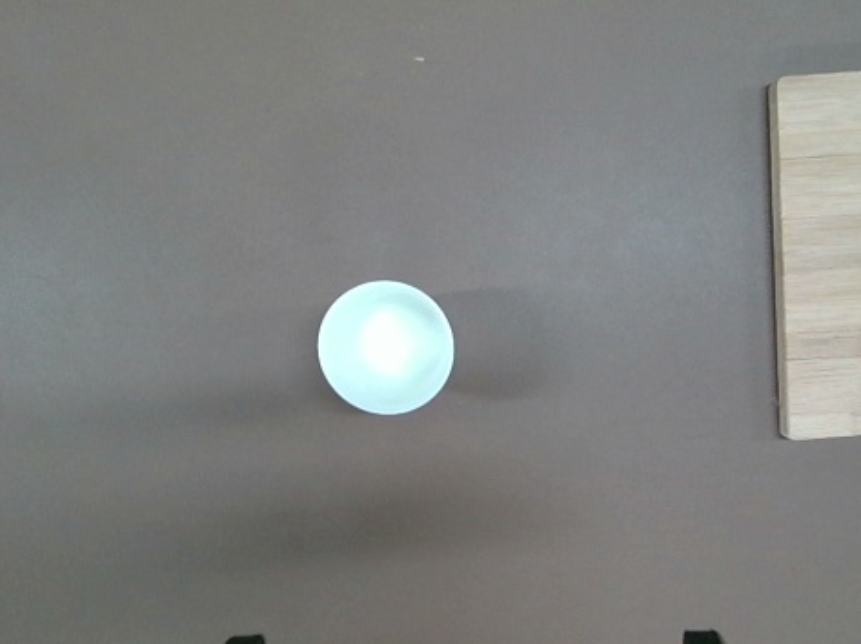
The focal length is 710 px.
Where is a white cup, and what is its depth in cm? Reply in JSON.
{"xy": [384, 333], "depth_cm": 43.5}
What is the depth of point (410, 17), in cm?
45.3
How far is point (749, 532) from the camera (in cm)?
49.7
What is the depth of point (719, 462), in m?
0.49
